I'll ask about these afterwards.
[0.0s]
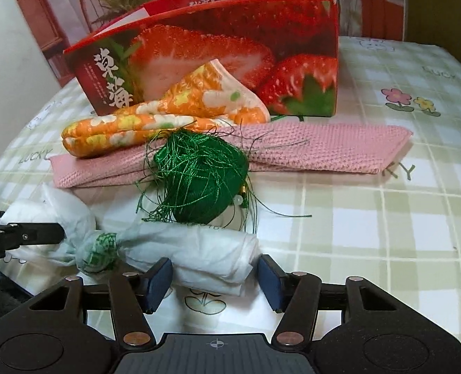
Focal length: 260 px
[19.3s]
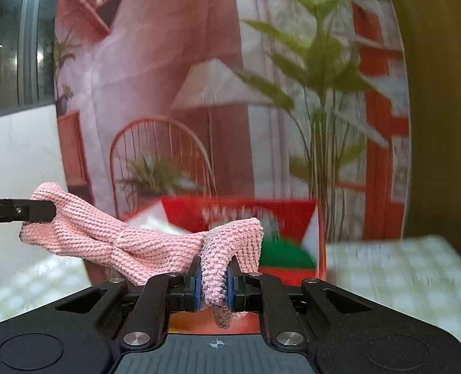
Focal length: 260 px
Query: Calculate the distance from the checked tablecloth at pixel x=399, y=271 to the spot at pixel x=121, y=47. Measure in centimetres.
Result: Approximately 96cm.
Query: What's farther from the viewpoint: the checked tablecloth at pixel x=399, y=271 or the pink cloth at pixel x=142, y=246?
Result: The farther one is the checked tablecloth.
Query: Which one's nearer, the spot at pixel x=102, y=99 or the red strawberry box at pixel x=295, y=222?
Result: Looks like the red strawberry box at pixel x=295, y=222.
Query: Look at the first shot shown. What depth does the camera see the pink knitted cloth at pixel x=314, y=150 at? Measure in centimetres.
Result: It's roughly 20cm from the lens.
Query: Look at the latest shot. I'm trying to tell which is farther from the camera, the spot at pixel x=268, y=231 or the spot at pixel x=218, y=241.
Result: The spot at pixel x=268, y=231, by depth.
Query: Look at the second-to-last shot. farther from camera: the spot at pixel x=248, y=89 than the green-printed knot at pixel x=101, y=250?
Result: Yes
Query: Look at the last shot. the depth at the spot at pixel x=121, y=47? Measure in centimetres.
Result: Its depth is about 72cm.
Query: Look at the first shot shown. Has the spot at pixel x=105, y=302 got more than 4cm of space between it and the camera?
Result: Yes
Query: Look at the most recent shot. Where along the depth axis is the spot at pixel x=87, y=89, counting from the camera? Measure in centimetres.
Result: Close to 82cm.
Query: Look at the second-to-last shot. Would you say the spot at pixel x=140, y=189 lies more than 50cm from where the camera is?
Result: No
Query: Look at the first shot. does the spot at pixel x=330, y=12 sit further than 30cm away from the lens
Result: No
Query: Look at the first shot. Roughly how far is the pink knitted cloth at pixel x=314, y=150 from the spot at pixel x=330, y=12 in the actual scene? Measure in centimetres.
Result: 12cm or so.
